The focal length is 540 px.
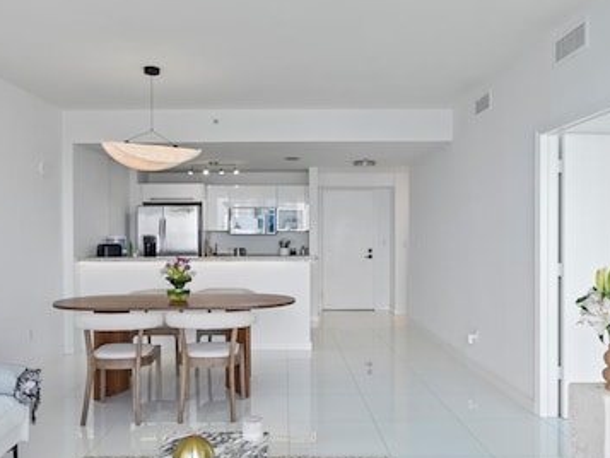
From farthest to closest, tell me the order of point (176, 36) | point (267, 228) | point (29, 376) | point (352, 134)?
point (267, 228) → point (352, 134) → point (176, 36) → point (29, 376)

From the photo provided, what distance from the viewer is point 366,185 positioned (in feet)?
30.0

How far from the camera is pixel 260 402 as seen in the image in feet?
14.1

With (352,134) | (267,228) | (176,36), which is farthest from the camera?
(267,228)

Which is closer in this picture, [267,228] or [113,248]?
[113,248]

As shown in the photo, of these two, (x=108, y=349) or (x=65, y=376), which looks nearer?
(x=108, y=349)

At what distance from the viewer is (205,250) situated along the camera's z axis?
8055 mm

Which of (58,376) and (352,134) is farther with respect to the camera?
(352,134)

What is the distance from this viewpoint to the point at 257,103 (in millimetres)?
5739

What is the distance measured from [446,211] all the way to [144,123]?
3.50 m

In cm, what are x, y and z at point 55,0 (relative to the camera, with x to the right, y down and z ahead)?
(-144, -132, 317)

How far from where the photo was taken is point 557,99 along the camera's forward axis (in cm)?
366

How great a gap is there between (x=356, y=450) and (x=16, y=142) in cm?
403

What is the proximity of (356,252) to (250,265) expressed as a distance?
3375mm

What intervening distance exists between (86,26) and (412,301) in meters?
5.91

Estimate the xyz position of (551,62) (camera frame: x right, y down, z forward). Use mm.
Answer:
(1688, -1139, 3756)

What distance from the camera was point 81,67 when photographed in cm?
444

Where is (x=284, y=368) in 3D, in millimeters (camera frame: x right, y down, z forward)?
(-205, 1400, 5403)

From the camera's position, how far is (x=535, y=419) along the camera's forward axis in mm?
3807

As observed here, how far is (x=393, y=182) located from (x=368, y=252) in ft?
4.14

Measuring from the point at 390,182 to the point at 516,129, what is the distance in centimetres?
476

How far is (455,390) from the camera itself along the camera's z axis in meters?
4.56

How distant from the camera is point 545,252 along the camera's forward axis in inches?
152
